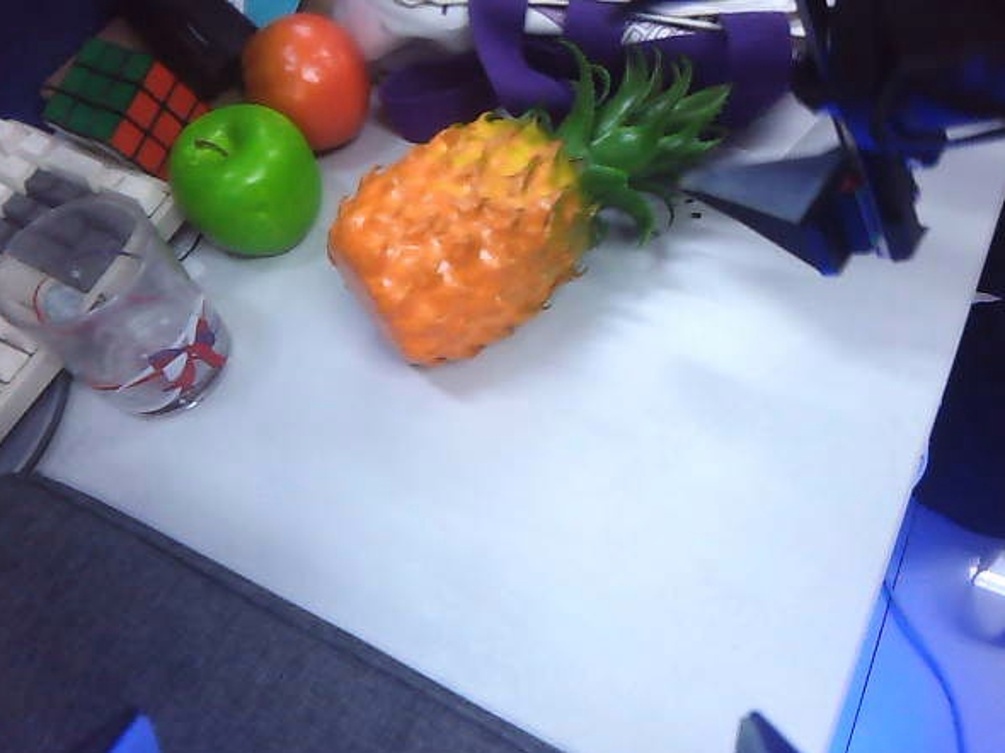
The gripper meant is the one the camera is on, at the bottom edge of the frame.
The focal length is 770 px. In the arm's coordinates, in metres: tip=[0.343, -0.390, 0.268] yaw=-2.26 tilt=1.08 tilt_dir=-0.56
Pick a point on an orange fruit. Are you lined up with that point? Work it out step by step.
Orange fruit: pixel (304, 77)
Going straight down, the gripper lands: below the image
Error right in the image ≈ -0.154 m
Error up in the image ≈ 0.376 m
Image right, in the arm's axes = (cos(yaw), sin(yaw)) = (cos(-2.26), sin(-2.26)) = (-0.636, -0.772)
Image up, in the arm's axes = (-sin(yaw), cos(yaw)) = (0.772, -0.636)
Move = error right * image right + error up * image up = -0.154 * (-0.636, -0.772) + 0.376 * (0.772, -0.636) = (0.388, -0.120) m
New position = tip + move = (0.343, -0.390) + (0.388, -0.120) = (0.731, -0.510) m
Distance to move = sqrt(0.388^2 + (-0.120)^2) = 0.406 m
Lined up (within 0.02 m)? 0.406 >= 0.02, so no
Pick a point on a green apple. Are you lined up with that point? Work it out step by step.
Green apple: pixel (247, 174)
Going straight down, the gripper lands: below the image
Error right in the image ≈ -0.175 m
Error up in the image ≈ 0.304 m
Image right, in the arm's axes = (cos(yaw), sin(yaw)) = (cos(-2.26), sin(-2.26)) = (-0.636, -0.772)
Image up, in the arm's axes = (-sin(yaw), cos(yaw)) = (0.772, -0.636)
Move = error right * image right + error up * image up = -0.175 * (-0.636, -0.772) + 0.304 * (0.772, -0.636) = (0.346, -0.058) m
New position = tip + move = (0.343, -0.390) + (0.346, -0.058) = (0.689, -0.448) m
Distance to move = sqrt(0.346^2 + (-0.058)^2) = 0.351 m
Lined up (within 0.02 m)? 0.351 >= 0.02, so no
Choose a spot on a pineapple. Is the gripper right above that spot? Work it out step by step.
Pineapple: pixel (481, 225)
Going straight down, the gripper lands: below the image
Error right in the image ≈ -0.043 m
Error up in the image ≈ 0.236 m
Image right, in the arm's axes = (cos(yaw), sin(yaw)) = (cos(-2.26), sin(-2.26)) = (-0.636, -0.772)
Image up, in the arm's axes = (-sin(yaw), cos(yaw)) = (0.772, -0.636)
Move = error right * image right + error up * image up = -0.043 * (-0.636, -0.772) + 0.236 * (0.772, -0.636) = (0.210, -0.117) m
New position = tip + move = (0.343, -0.390) + (0.210, -0.117) = (0.553, -0.507) m
Distance to move = sqrt(0.210^2 + (-0.117)^2) = 0.240 m
Lined up (within 0.02 m)? 0.240 >= 0.02, so no
